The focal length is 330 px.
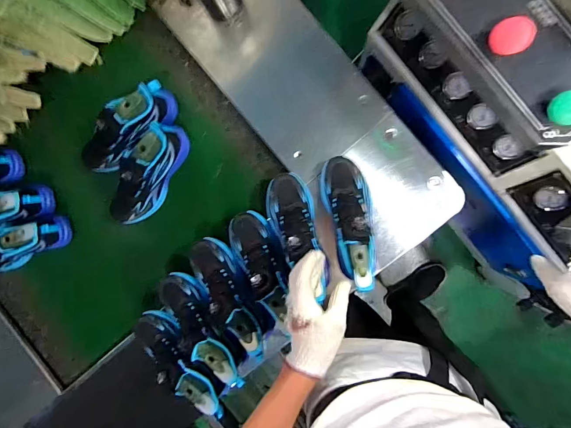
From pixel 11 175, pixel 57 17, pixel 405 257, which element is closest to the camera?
pixel 57 17

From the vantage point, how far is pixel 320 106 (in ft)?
2.253

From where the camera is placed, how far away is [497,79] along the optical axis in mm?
428

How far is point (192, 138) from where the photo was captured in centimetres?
75.3

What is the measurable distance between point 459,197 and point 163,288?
0.630 m

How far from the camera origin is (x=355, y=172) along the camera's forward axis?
64.0 centimetres

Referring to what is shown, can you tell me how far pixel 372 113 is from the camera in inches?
26.57

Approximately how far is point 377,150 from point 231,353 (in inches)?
19.97

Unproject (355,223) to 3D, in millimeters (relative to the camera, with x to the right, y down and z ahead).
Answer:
(119, 16, 564)

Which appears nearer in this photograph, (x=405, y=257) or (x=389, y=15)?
(x=389, y=15)

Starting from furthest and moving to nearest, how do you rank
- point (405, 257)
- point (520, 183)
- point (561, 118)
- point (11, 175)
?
point (405, 257) → point (11, 175) → point (520, 183) → point (561, 118)

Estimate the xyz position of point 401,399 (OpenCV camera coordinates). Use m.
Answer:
(0.141, 0.226, 0.404)

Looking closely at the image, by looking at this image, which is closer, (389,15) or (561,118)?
(561,118)

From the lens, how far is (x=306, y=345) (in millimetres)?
455

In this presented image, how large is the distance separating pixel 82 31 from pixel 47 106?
0.666ft

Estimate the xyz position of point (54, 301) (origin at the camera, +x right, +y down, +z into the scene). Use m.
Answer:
(-0.574, 0.216, 0.800)

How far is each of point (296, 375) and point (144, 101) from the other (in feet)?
1.894

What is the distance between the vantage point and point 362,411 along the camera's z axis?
1.300 feet

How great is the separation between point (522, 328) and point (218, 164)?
1306 mm

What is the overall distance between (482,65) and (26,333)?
1092mm

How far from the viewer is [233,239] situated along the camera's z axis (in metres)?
0.682

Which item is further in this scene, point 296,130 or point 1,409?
point 1,409

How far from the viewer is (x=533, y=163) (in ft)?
2.147
